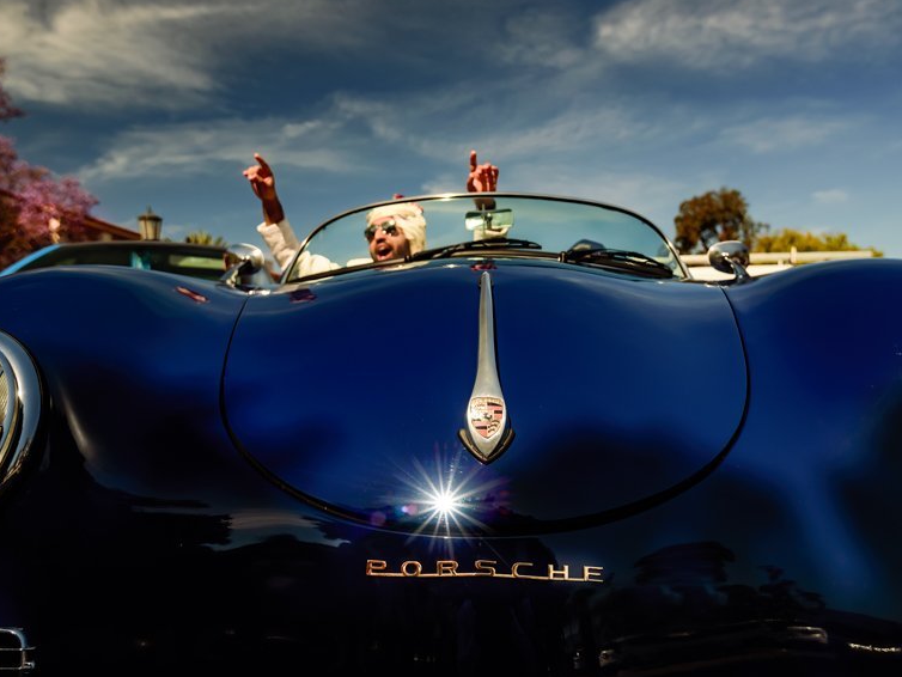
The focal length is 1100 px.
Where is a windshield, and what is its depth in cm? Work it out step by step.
Pixel: (489, 237)
Edge pixels: (303, 244), (663, 237)
Size in pixels = sqrt((663 - 303)^2 + (244 - 237)^2) = 360 px
Real size ≈ 93.7 cm
Depth = focal length * real size / size in pixels = 1100 * 93.7 / 360 = 286.3 cm
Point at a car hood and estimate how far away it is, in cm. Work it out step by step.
Pixel: (416, 373)
Edge pixels: (223, 397), (747, 389)
Size in pixels = sqrt((747 - 223)^2 + (397 - 389)^2) = 524 px
Real size ≈ 76.1 cm
Depth = focal length * real size / size in pixels = 1100 * 76.1 / 524 = 159.8 cm
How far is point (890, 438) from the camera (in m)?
1.557
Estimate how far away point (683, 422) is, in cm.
156.3
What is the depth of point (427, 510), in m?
1.449
